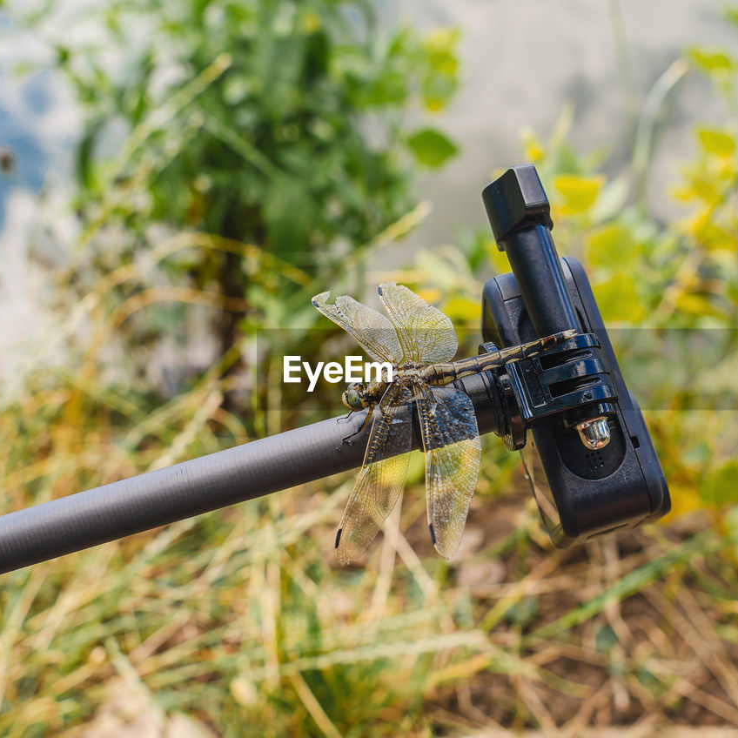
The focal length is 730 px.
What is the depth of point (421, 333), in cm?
17.5
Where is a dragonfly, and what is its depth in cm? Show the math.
Location: (434, 412)
Opposite edges: (419, 296), (436, 550)
Apparent size = sqrt((436 - 419)**2 + (550 - 296)**2) = 255 px
Physical size ~ 5.6 cm
Depth = focal length * physical size / apparent size = 730 * 5.6 / 255 = 16.0 cm
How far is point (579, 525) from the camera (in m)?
0.135
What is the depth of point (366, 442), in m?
0.135
